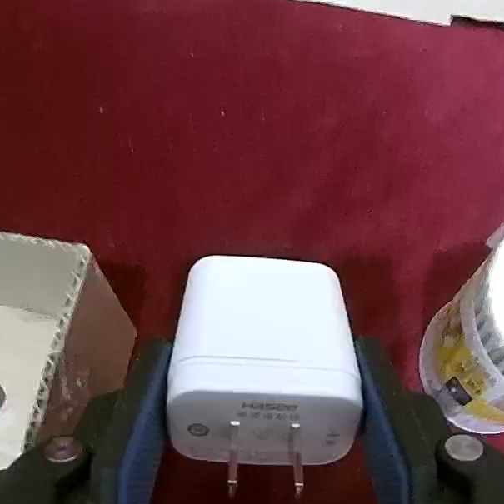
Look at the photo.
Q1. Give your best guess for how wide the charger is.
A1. The charger has a width of 0.039 m.

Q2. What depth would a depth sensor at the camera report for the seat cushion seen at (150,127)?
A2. Seen from the camera, the seat cushion seen at (150,127) lies at a depth of 0.253 m.

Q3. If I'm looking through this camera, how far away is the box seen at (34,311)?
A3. Seen from the camera, the box seen at (34,311) lies at a depth of 0.195 m.

